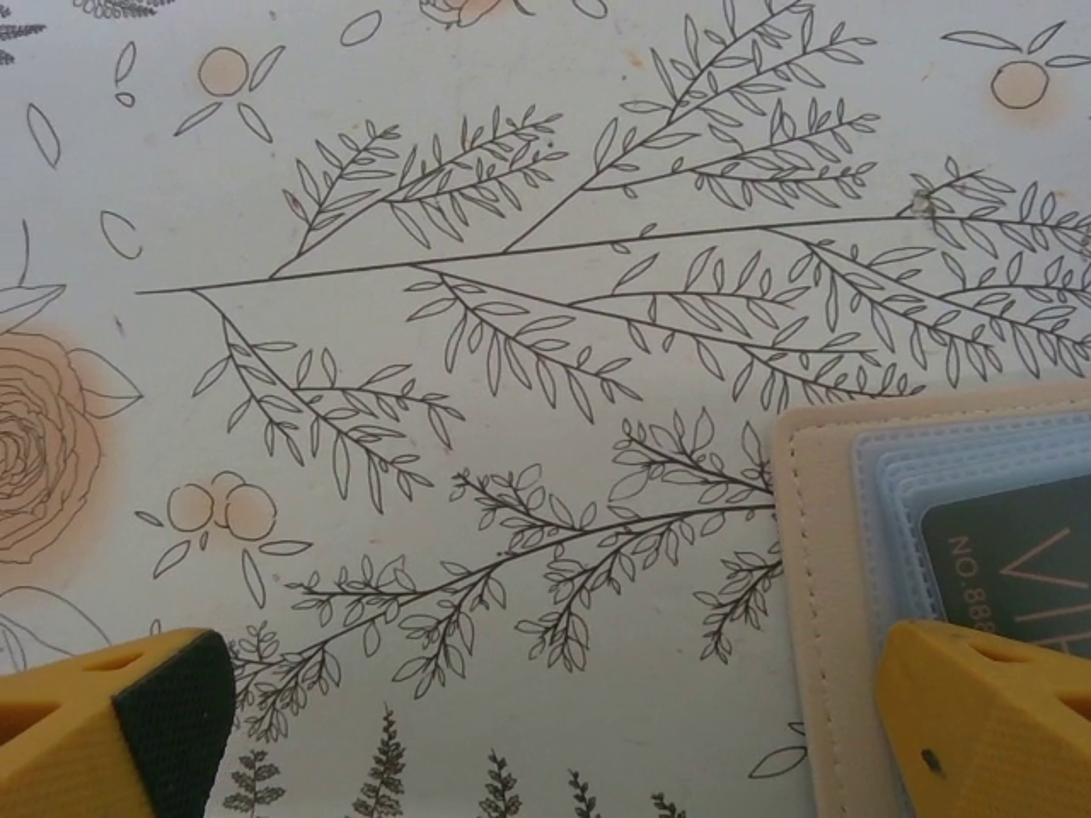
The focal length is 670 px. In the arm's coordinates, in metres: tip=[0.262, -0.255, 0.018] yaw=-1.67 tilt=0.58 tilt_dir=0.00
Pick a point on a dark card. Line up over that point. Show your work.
Dark card: pixel (1010, 553)
Spot straight below the gripper: (556, 642)
Error right in the image ≈ 0.065 m
Error up in the image ≈ 0.014 m
Image right, in the arm's axes = (cos(yaw), sin(yaw)) = (cos(-1.67), sin(-1.67)) = (-0.099, -0.995)
Image up, in the arm's axes = (-sin(yaw), cos(yaw)) = (0.995, -0.099)
Move = error right · image right + error up · image up = 0.065 · (-0.099, -0.995) + 0.014 · (0.995, -0.099) = (0.007, -0.066) m
Target = tip + move = (0.262, -0.255) + (0.007, -0.066) = (0.269, -0.321) m
Length of the move = √(0.007² + (-0.066)²) = 0.066 m
Already lined up (within 0.02 m)? 0.066 ≥ 0.02, so no
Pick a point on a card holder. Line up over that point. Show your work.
Card holder: pixel (982, 442)
Spot straight below the gripper: (556, 642)
Error right in the image ≈ 0.064 m
Error up in the image ≈ 0.030 m
Image right, in the arm's axes = (cos(yaw), sin(yaw)) = (cos(-1.67), sin(-1.67)) = (-0.099, -0.995)
Image up, in the arm's axes = (-sin(yaw), cos(yaw)) = (0.995, -0.099)
Move = error right · image right + error up · image up = 0.064 · (-0.099, -0.995) + 0.030 · (0.995, -0.099) = (0.024, -0.067) m
Target = tip + move = (0.262, -0.255) + (0.024, -0.067) = (0.286, -0.322) m
Length of the move = √(0.024² + (-0.067)²) = 0.071 m
Already lined up (within 0.02 m)? 0.071 ≥ 0.02, so no
